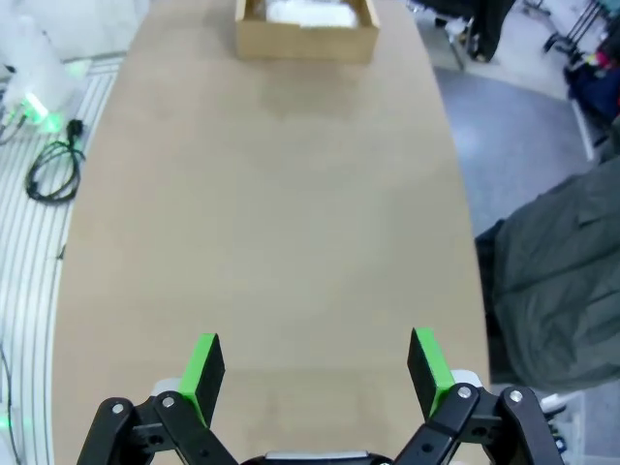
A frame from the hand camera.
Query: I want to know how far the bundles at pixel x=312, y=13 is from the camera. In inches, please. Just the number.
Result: 20.2
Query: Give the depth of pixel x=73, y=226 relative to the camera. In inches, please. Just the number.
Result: 17.0
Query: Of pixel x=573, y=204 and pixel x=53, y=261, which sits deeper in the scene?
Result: pixel x=53, y=261
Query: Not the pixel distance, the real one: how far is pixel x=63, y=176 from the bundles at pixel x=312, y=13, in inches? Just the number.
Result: 23.0
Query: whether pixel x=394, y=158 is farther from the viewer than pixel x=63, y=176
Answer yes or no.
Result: no
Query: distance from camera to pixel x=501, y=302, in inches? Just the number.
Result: 22.8
